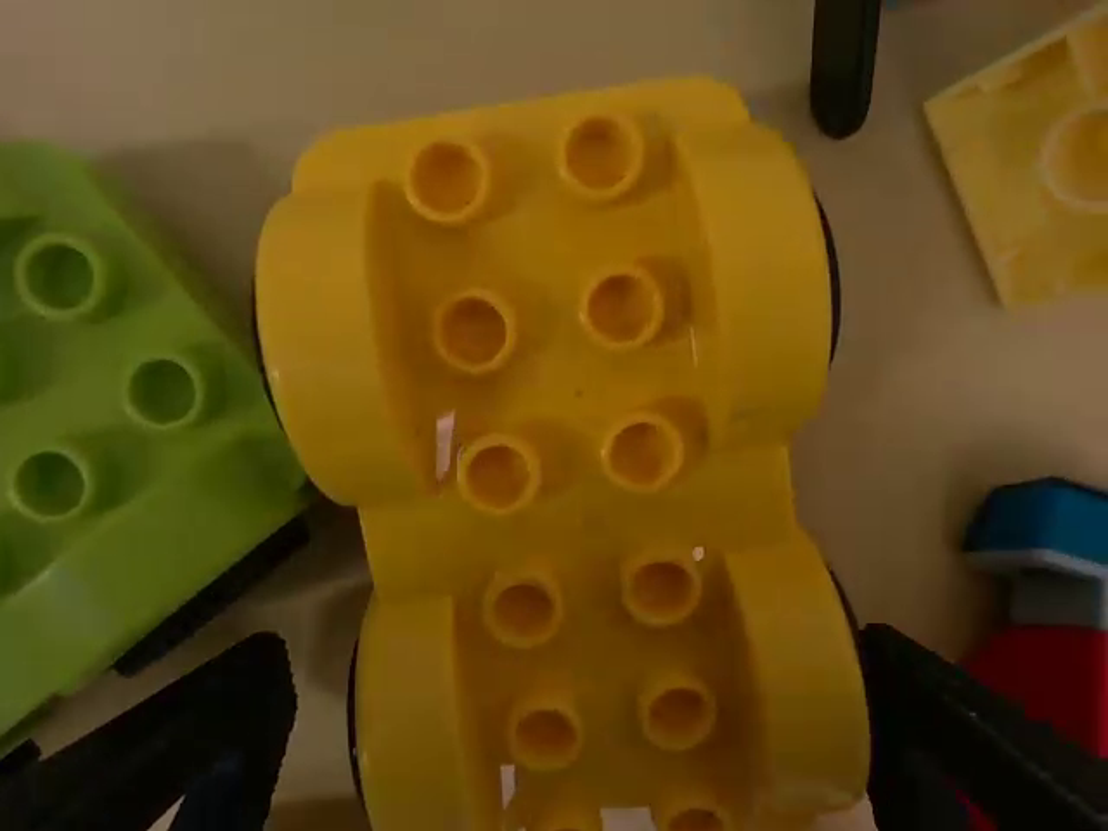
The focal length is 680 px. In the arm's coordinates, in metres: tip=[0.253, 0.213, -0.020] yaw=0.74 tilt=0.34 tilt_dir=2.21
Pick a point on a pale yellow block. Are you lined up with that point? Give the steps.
Pale yellow block: pixel (1039, 165)
Spot straight below the gripper: (572, 667)
Offset right in the picture ≈ 0.063 m
Offset up in the picture ≈ 0.068 m
Picture right, in the arm's axes = (cos(yaw), sin(yaw)) = (cos(0.74), sin(0.74)) = (0.738, 0.674)
Picture up, in the arm's axes = (-sin(yaw), cos(yaw)) = (-0.674, 0.738)
Move = offset right × picture right + offset up × picture up = 0.063 × (0.738, 0.674) + 0.068 × (-0.674, 0.738) = (0.001, 0.093) m
Goal = tip + move = (0.253, 0.213) + (0.001, 0.093) = (0.254, 0.306) m
Length of the move = √(0.001² + 0.093²) = 0.093 m
Lined up (within 0.02 m)? 0.093 ≥ 0.02, so no
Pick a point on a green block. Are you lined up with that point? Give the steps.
Green block: pixel (130, 416)
Spot straight below the gripper: (572, 667)
Offset right in the picture ≈ -0.051 m
Offset up in the picture ≈ 0.037 m
Picture right, in the arm's axes = (cos(yaw), sin(yaw)) = (cos(0.74), sin(0.74)) = (0.738, 0.674)
Picture up, in the arm's axes = (-sin(yaw), cos(yaw)) = (-0.674, 0.738)
Move = offset right × picture right + offset up × picture up = -0.051 × (0.738, 0.674) + 0.037 × (-0.674, 0.738) = (-0.063, -0.007) m
Goal = tip + move = (0.253, 0.213) + (-0.063, -0.007) = (0.190, 0.206) m
Length of the move = √((-0.063)² + (-0.007)²) = 0.063 m
Lined up (within 0.02 m)? 0.063 ≥ 0.02, so no
